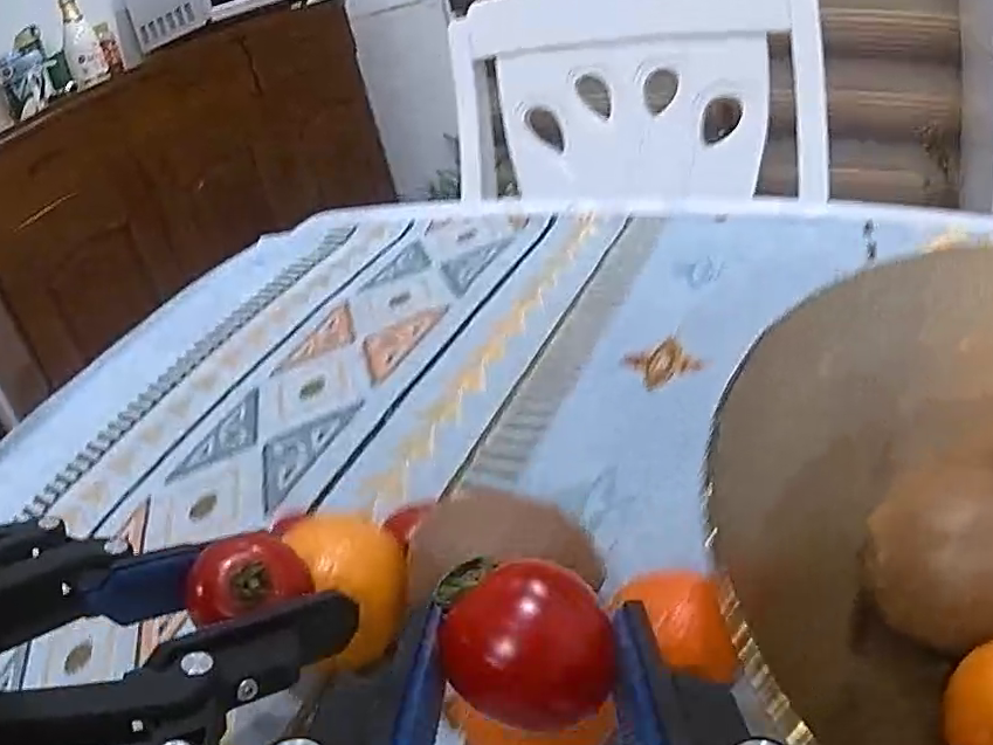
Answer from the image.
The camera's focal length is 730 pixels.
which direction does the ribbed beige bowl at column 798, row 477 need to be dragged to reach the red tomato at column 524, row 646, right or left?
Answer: left
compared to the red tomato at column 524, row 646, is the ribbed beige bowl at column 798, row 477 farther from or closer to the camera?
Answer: farther
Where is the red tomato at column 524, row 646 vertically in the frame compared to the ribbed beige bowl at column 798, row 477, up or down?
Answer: down
